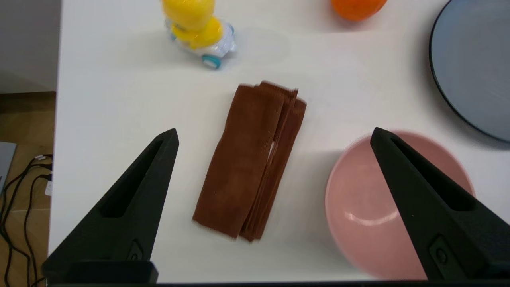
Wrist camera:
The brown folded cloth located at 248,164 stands 1.9 in high.
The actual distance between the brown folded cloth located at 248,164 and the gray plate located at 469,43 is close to 13.2 in.
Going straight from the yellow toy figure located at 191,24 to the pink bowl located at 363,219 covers 11.5 in.
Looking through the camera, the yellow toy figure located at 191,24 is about 10.6 in away.
